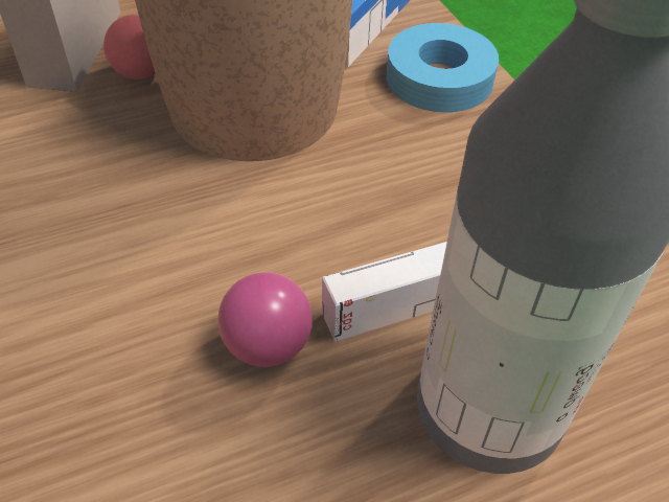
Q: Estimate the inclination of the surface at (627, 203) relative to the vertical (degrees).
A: 26°.
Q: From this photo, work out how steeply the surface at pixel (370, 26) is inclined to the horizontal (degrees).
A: 90°.
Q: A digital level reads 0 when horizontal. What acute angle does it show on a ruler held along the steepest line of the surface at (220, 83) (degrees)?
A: 86°.
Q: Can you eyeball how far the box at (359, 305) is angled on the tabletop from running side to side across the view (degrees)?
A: 21°.
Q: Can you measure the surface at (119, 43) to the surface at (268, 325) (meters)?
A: 0.236 m.
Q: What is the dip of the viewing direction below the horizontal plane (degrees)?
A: 49°.
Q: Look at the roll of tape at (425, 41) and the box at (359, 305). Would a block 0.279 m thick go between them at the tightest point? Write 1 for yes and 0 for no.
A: 0
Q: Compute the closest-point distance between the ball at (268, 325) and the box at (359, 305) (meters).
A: 0.009 m.
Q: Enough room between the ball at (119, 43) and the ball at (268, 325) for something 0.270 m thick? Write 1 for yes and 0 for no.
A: 0
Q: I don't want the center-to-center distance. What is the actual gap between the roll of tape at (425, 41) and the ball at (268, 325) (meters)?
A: 0.178 m.
